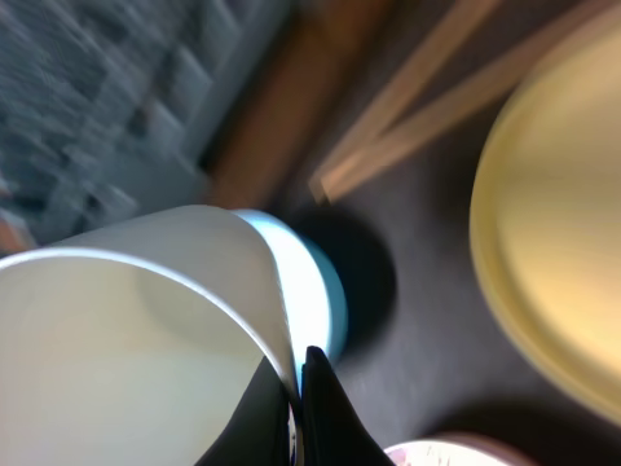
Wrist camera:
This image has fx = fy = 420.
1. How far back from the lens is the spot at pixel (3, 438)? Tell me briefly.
It's about 0.103 m away.
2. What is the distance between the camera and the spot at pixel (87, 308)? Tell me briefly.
The camera is 0.125 m from the spot at pixel (87, 308).
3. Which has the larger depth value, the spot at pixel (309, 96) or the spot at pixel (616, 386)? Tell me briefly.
The spot at pixel (309, 96) sits farther back.
